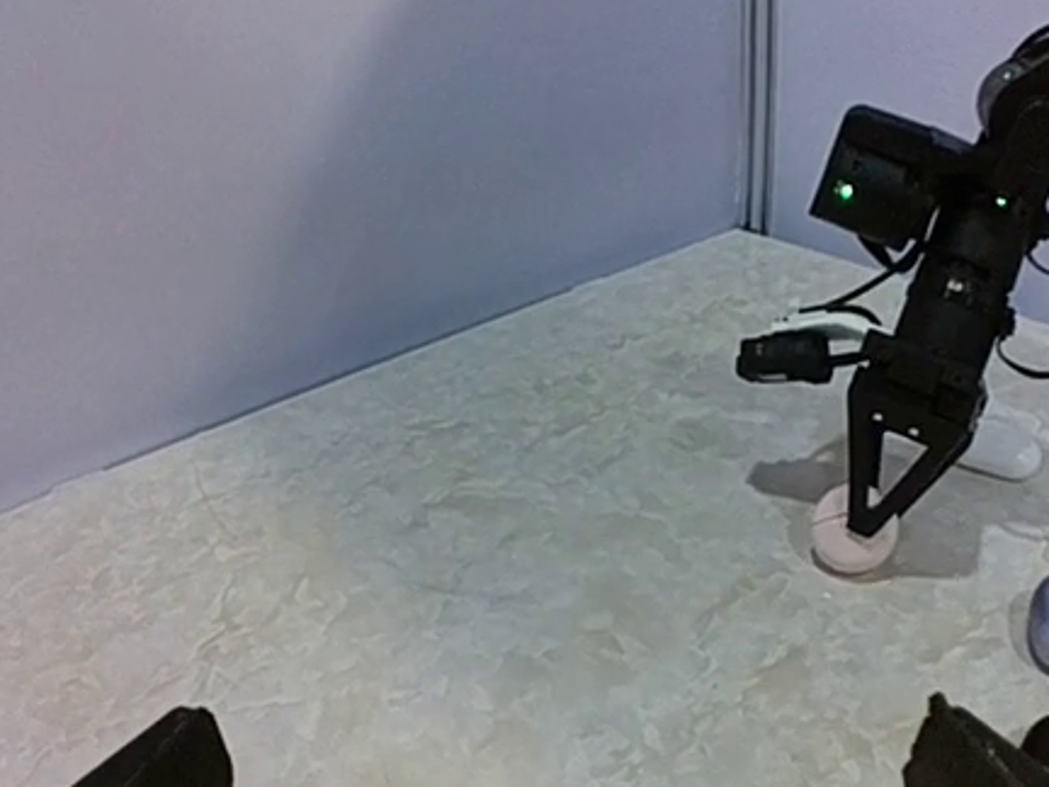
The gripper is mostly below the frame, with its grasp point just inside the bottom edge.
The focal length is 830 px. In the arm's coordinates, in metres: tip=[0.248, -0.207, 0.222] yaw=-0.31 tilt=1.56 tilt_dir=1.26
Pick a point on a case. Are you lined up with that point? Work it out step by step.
Case: pixel (838, 547)
Where the gripper would land, going straight down: below the image
Gap right in the image ≈ 0.148 m
Gap up in the image ≈ 0.281 m
Image right, in the arm's axes = (cos(yaw), sin(yaw)) = (cos(-0.31), sin(-0.31)) = (0.952, -0.305)
Image up, in the arm's axes = (-sin(yaw), cos(yaw)) = (0.305, 0.952)
Move = gap right * image right + gap up * image up = 0.148 * (0.952, -0.305) + 0.281 * (0.305, 0.952) = (0.227, 0.222) m
New position = tip + move = (0.248, -0.207) + (0.227, 0.222) = (0.475, 0.015) m
Length of the move = sqrt(0.227^2 + 0.222^2) = 0.318 m
Lined up (within 0.02 m)? 0.318 >= 0.02, so no
